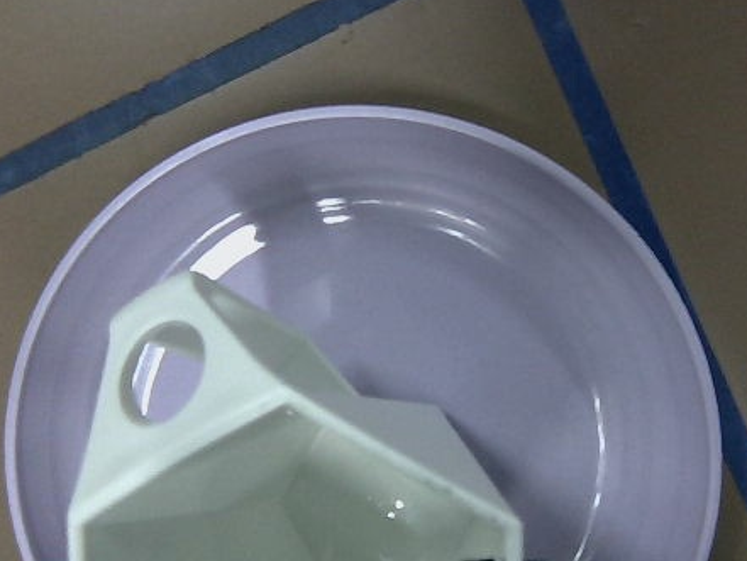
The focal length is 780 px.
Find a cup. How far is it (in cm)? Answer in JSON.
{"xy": [278, 487], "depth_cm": 21.9}
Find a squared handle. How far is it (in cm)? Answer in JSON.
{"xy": [161, 370], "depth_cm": 22.9}
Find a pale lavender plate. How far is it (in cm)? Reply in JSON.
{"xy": [585, 336], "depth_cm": 22.8}
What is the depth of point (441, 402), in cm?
23.6
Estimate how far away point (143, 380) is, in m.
0.23
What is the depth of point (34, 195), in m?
0.23
